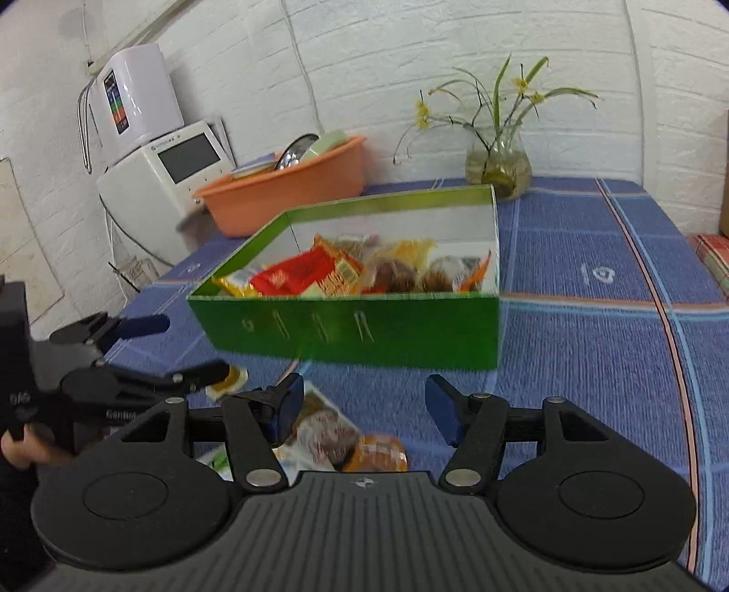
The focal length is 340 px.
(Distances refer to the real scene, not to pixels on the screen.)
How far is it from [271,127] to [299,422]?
0.756m

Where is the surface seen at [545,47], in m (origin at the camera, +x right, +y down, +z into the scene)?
(0.313, -0.435, 0.411)

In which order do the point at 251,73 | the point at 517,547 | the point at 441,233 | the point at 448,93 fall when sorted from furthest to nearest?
1. the point at 251,73
2. the point at 448,93
3. the point at 441,233
4. the point at 517,547

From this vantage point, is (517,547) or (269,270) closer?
(517,547)

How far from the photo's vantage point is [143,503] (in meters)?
0.040

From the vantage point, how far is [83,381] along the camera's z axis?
158mm

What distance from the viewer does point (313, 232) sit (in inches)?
18.26

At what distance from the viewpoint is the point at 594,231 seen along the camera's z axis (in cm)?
35.5

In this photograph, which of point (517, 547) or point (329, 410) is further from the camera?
point (329, 410)

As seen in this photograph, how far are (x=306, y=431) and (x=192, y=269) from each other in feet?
1.652

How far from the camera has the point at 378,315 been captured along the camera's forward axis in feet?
0.760

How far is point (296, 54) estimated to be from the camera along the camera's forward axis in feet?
1.979

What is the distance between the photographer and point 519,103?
0.410 metres

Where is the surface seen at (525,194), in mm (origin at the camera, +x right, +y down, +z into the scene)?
(261, -167, 498)

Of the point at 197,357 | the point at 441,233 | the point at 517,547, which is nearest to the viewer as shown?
the point at 517,547

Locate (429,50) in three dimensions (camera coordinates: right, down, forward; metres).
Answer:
(0.119, -0.457, 0.506)

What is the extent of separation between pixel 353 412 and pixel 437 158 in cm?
56.1

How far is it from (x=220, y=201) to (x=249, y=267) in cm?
26.3

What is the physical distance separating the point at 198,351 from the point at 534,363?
33.7 centimetres

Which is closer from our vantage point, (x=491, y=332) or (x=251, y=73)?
(x=491, y=332)

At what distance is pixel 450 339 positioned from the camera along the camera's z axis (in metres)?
0.225

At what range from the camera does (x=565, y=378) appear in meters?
0.208

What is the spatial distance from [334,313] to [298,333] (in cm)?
4.6
